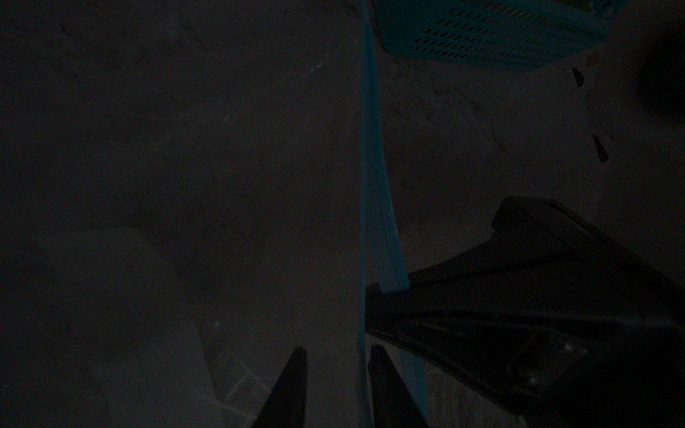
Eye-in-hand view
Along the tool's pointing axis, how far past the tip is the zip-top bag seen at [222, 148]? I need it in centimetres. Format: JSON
{"answer_cm": 13.5}

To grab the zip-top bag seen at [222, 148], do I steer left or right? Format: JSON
{"answer": "left"}

